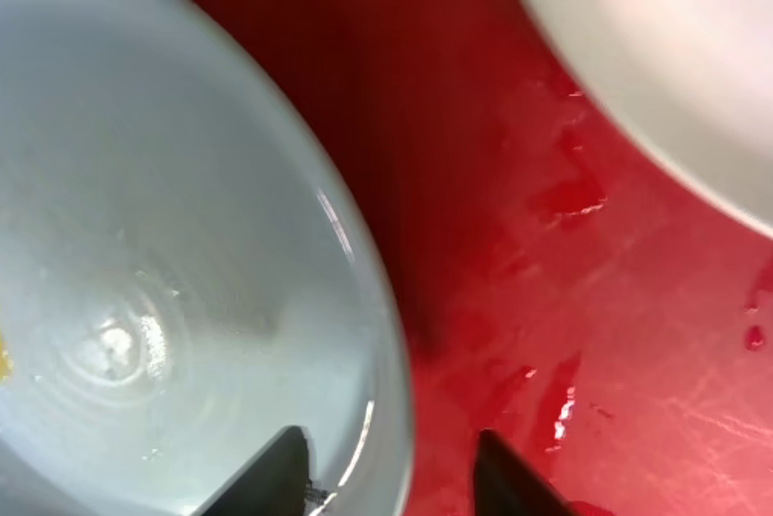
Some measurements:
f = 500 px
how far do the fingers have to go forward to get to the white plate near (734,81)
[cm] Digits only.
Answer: 1.3
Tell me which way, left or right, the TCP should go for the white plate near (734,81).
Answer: right
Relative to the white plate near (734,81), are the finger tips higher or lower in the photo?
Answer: lower
